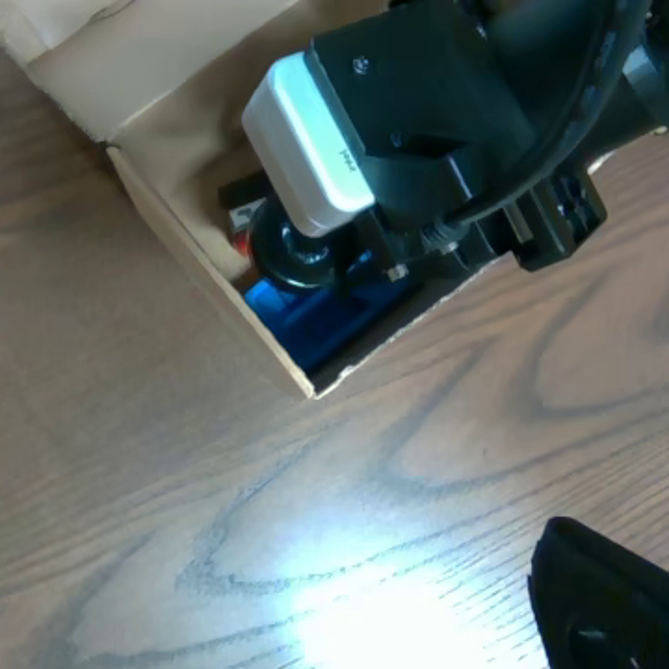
How far in the gripper's pointing direction does the box at pixel (147, 65) lie beyond the fingertips in centimeters? Use a full sentence.
Ignoring sideways offset, the box at pixel (147, 65) is ahead of the fingertips along the gripper's axis by 21.2 centimeters.

Do we move right or left to line up with the box at pixel (147, 65)? Use a full sentence.
Aligning the TCP with the box at pixel (147, 65) requires a shift to the left.

on the wrist cam picture how far up or down is the box at pixel (147, 65) from where the fingers aim
I need it in centimeters. Use a full sentence.
To bring the jaws onto the box at pixel (147, 65) vertically in the wrist view, the gripper should travel 6.3 centimeters up.

